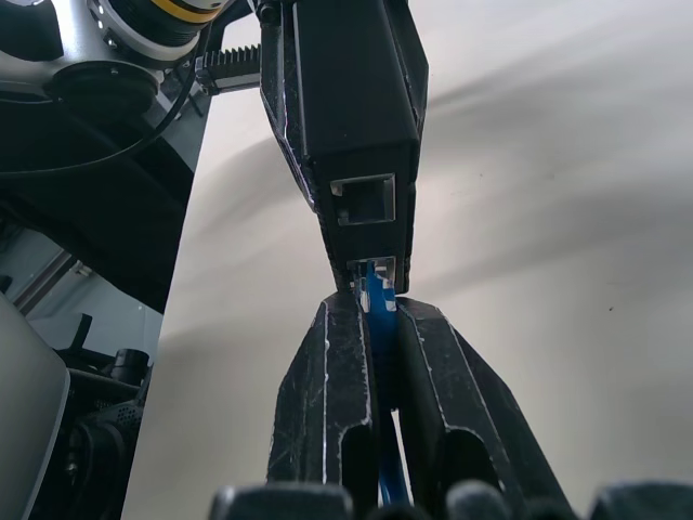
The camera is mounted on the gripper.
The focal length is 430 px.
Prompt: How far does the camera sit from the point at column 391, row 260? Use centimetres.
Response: approx. 9.7 centimetres

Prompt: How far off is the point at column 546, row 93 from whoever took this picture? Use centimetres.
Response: approx. 25.7 centimetres

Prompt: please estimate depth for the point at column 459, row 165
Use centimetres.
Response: approx. 25.1 centimetres

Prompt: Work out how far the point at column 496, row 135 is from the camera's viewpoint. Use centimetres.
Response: approx. 25.3 centimetres

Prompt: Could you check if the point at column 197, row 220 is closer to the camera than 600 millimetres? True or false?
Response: true

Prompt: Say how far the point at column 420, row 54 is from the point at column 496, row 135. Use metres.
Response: approx. 0.166 metres

